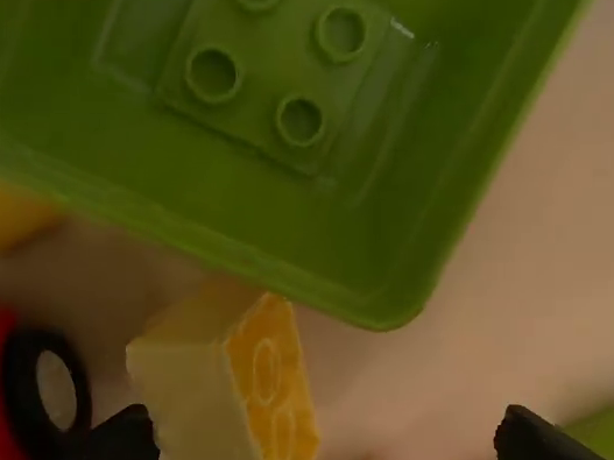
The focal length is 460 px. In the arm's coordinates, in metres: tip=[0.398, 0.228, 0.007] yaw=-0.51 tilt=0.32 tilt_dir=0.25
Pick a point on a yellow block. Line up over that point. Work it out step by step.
Yellow block: pixel (279, 389)
Where the gripper would land: (321, 423)
Error right in the image ≈ -0.009 m
Error up in the image ≈ 0.012 m
Image right, in the arm's axes = (cos(yaw), sin(yaw)) = (cos(-0.51), sin(-0.51)) = (0.873, -0.488)
Image up, in the arm's axes = (-sin(yaw), cos(yaw)) = (0.488, 0.873)
Move = error right × image right + error up × image up = -0.009 × (0.873, -0.488) + 0.012 × (0.488, 0.873) = (-0.002, 0.015) m
New position = tip + move = (0.398, 0.228) + (-0.002, 0.015) = (0.396, 0.243) m
Distance to move = √((-0.002)² + 0.015²) = 0.015 m
Already lined up (within 0.02 m)? 0.015 < 0.02, so yes
